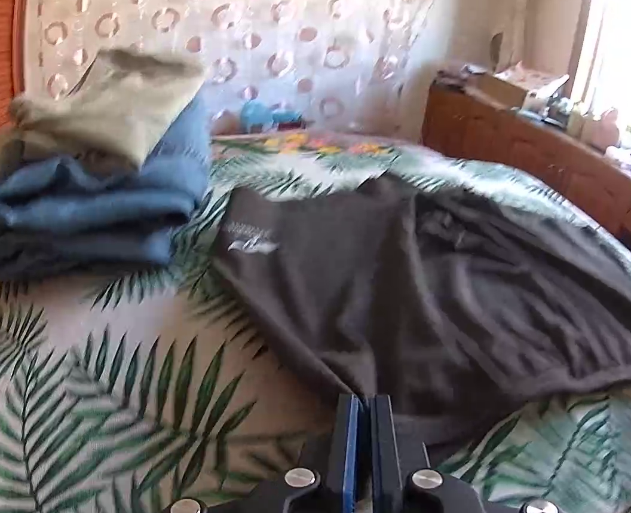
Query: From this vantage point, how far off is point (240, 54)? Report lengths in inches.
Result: Close to 68.2 inches.
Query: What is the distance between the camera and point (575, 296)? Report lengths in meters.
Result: Looks like 0.235 meters.
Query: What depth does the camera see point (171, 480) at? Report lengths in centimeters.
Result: Maybe 12.4 centimeters.
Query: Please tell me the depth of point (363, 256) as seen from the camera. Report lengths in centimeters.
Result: Somewhere near 25.4 centimeters.
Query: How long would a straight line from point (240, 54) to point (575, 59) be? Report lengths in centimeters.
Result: ~172.5 centimeters
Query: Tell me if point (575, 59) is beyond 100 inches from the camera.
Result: no
